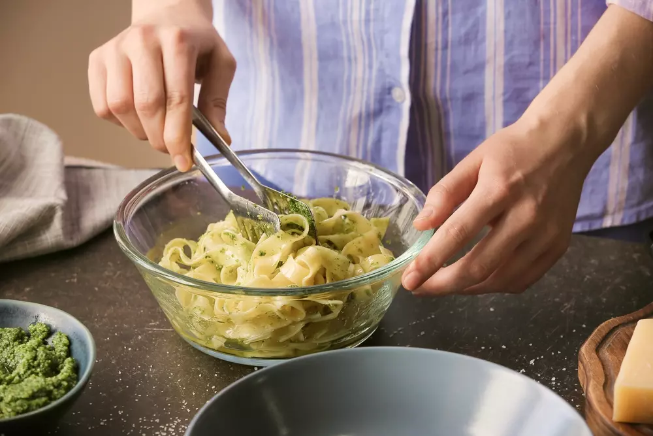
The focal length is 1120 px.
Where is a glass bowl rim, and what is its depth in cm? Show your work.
Location: (262, 292)
Edges: (115, 232), (429, 237)
Apparent span = √((429 - 115)² + (237 - 232)²) = 314 px
Physical span ≈ 24.0 cm
Distance from the camera = focal length × physical span / apparent span = 1120 × 24.0 / 314 = 85.6 cm
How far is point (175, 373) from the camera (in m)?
0.874
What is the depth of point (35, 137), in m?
1.164
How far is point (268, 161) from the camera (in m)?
1.053
